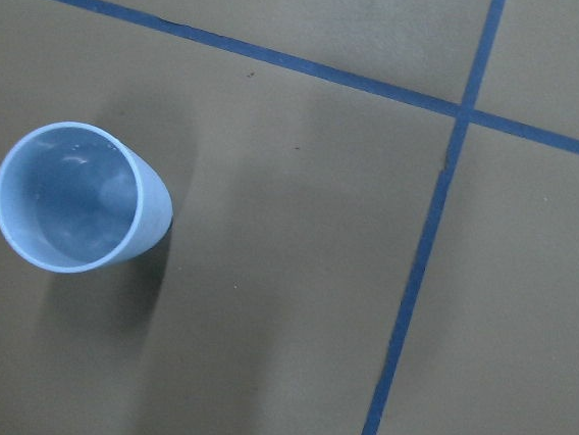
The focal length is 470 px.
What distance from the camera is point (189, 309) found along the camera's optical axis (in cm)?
34.1

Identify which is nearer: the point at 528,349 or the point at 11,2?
the point at 528,349

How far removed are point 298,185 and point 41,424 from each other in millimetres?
255

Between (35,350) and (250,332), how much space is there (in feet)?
0.52

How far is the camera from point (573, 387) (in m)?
0.33

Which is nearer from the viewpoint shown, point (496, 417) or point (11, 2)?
point (496, 417)

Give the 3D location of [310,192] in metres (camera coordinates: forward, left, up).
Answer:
(0.345, -0.015, 0.018)

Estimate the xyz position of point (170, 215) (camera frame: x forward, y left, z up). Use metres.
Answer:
(0.330, 0.083, 0.001)

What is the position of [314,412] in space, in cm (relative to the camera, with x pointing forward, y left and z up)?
(33.6, -1.8, -13.9)

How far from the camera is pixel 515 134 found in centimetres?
34.5

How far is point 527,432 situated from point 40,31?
1.515ft

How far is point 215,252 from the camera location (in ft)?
1.13

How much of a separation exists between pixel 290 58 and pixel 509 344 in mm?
260

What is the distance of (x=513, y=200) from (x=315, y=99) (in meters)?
0.16

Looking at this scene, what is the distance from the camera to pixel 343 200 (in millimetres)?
344

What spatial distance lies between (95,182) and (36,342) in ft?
0.43

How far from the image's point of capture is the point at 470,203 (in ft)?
1.12

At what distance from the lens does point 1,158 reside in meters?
0.35

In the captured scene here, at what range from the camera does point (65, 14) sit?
0.36 meters

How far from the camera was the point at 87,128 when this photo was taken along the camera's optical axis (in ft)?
0.80
